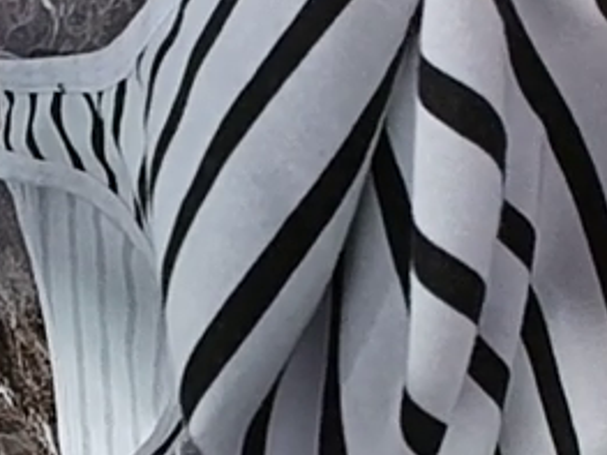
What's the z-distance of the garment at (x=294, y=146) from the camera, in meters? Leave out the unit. 0.127
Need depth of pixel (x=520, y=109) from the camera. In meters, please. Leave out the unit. 0.118
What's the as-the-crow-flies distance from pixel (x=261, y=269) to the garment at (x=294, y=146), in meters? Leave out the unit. 0.020
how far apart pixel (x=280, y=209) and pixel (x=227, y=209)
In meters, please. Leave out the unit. 0.009
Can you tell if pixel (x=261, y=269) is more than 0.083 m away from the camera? Yes
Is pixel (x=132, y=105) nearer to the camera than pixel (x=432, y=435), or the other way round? pixel (x=432, y=435)
